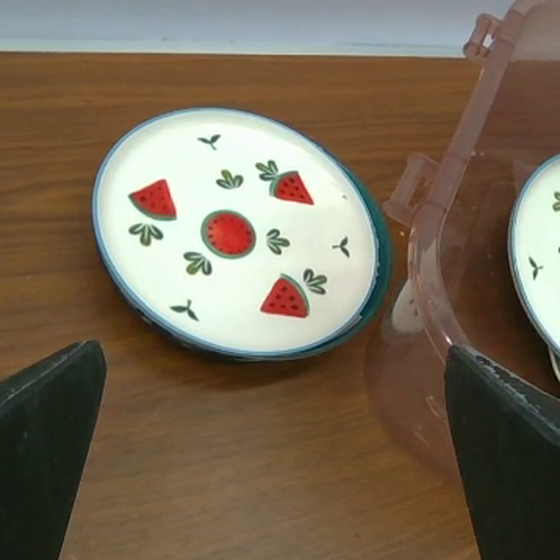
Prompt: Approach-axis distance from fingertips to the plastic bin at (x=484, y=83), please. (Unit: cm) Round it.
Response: 27

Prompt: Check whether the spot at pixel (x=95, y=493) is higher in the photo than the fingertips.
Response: no

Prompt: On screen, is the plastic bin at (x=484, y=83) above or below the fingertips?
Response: above

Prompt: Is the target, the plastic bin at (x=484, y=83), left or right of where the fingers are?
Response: right

